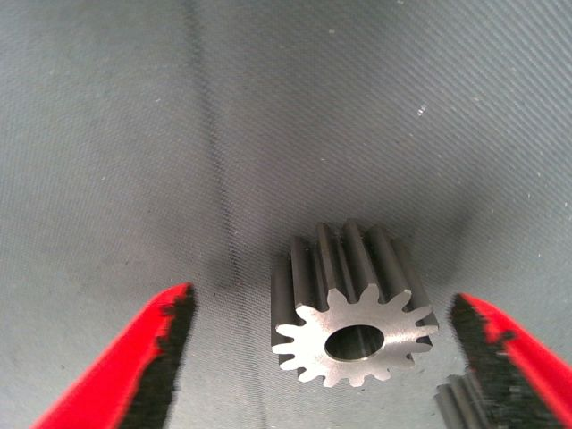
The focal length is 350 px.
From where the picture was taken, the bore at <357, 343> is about 8.9 cm away.
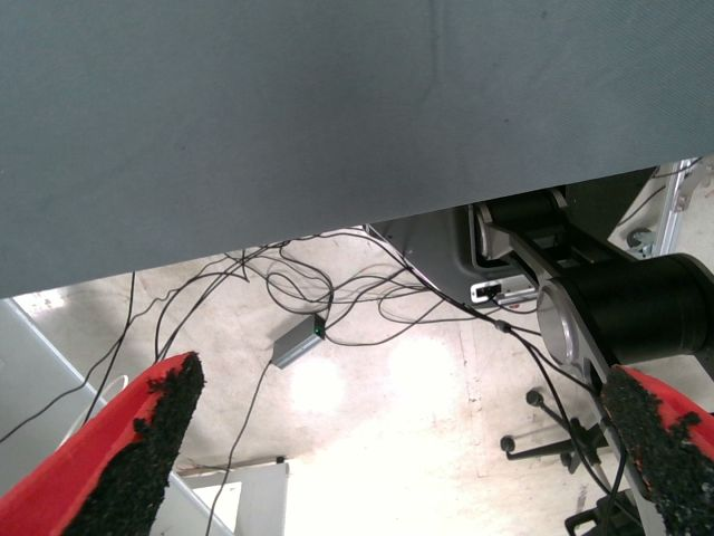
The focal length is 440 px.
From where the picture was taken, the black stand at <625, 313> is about 49.2 cm away.
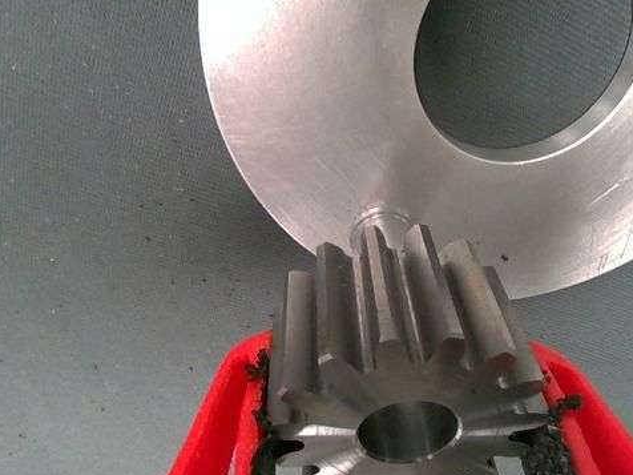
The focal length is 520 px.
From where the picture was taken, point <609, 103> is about 11.3 cm away.
